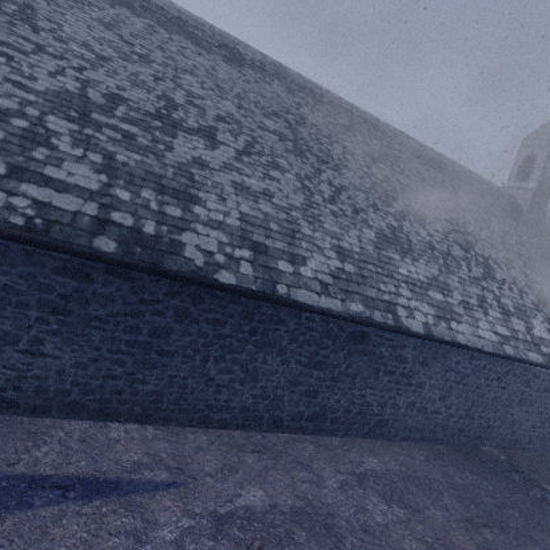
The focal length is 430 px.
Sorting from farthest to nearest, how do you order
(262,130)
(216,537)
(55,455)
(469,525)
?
(262,130) > (469,525) > (55,455) > (216,537)

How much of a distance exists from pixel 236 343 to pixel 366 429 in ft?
13.7

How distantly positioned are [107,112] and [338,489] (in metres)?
8.46

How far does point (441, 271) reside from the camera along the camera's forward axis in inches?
467

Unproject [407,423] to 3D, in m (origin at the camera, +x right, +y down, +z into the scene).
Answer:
(3.45, 3.80, 10.69)

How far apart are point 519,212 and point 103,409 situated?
17927mm

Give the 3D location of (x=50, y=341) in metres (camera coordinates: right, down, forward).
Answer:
(-3.48, 1.02, 7.29)

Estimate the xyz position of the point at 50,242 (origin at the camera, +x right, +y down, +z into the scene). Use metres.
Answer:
(-3.24, -0.50, 6.76)

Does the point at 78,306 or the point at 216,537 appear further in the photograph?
the point at 78,306

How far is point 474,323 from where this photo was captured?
1129 centimetres

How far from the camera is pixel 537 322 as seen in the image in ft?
43.4

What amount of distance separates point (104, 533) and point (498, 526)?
7.21 m

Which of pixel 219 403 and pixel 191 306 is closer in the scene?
pixel 191 306

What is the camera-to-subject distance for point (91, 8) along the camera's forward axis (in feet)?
35.1

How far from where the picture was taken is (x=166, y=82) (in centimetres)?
1043

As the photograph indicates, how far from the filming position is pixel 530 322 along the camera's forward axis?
13.0m

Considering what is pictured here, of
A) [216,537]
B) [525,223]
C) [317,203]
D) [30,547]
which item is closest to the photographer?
[30,547]

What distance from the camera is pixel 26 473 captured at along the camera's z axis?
20.4ft

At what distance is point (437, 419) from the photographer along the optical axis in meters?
11.1

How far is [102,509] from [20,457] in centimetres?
148

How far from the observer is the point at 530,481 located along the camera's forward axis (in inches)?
420

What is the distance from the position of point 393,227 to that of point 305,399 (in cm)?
547
